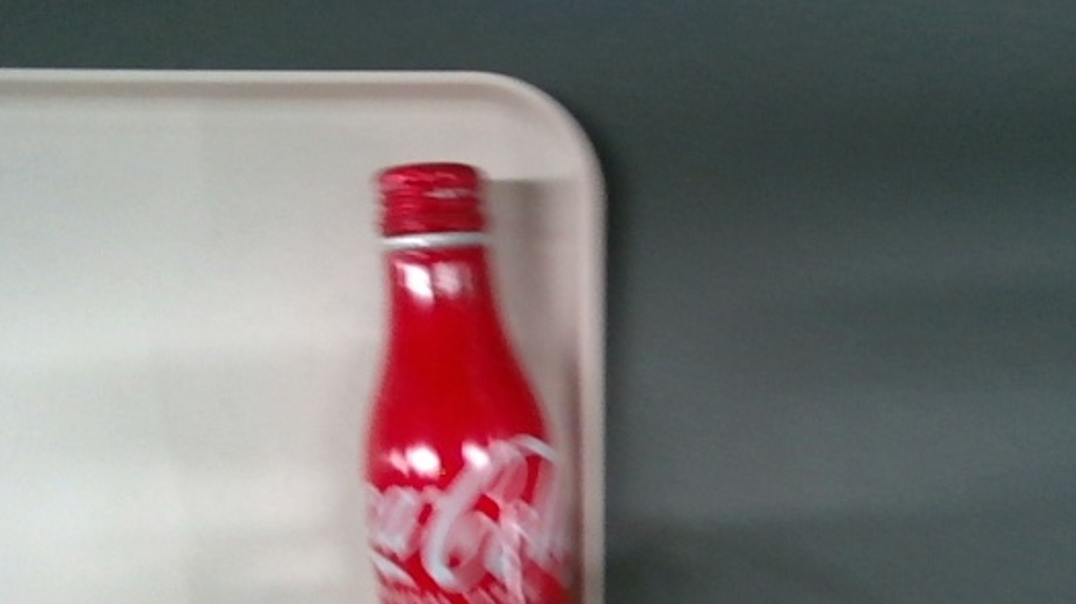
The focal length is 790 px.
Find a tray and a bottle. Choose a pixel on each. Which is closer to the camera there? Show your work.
Tray: at (169, 319), depth ≈ 24.1 cm
Bottle: at (475, 565), depth ≈ 19.9 cm
Depths: 19.9 < 24.1
Answer: bottle
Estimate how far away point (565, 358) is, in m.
0.24
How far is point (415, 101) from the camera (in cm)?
23.3
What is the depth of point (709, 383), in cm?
24.9
